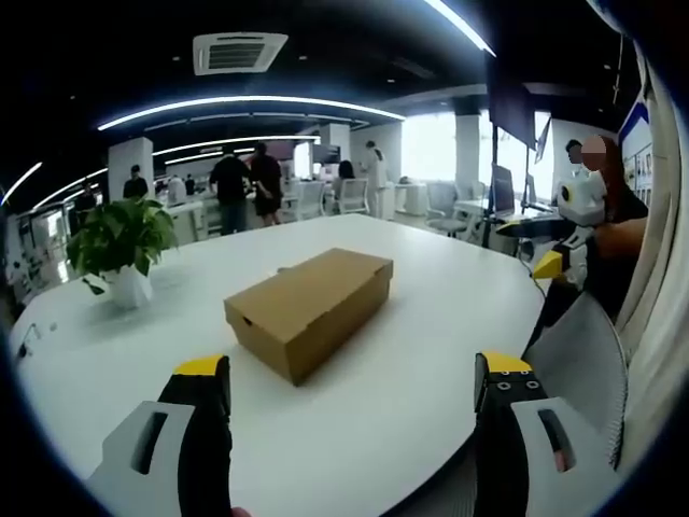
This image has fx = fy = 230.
The camera is separated from the brown cardboard shoe box near 309,305 by 12 in.
Checking pixel 434,176 against the white table near 398,389, the farther from the camera turns out to be pixel 434,176.
When pixel 337,192 and pixel 349,265 are compared by distance to the camera, the closer is pixel 349,265.
